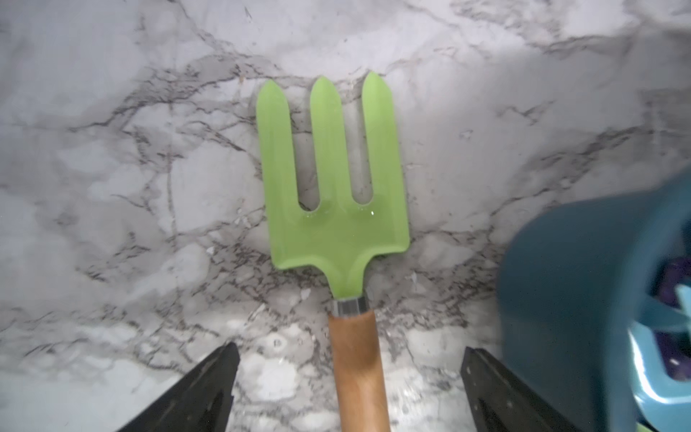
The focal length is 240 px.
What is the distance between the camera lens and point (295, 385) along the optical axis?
0.414 feet

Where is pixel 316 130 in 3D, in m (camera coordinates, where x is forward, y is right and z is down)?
(0.121, -0.016, -0.042)

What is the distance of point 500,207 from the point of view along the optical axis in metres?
0.13

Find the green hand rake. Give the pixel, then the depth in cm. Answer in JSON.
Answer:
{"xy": [329, 232], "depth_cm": 12.1}

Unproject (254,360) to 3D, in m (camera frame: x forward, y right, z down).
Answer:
(0.125, -0.049, 0.068)

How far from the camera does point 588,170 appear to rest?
132 mm

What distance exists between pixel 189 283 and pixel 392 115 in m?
0.13

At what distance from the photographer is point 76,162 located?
117mm

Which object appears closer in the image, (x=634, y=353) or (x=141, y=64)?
(x=634, y=353)

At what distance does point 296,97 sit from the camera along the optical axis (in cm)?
12.4

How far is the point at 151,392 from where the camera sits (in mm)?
121

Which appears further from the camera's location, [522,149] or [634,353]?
[522,149]

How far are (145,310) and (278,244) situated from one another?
7.3 centimetres

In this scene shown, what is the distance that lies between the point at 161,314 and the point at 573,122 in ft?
0.77

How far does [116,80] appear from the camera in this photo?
0.385ft

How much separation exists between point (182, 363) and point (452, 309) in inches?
5.60

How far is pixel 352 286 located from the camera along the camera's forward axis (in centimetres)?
11.8
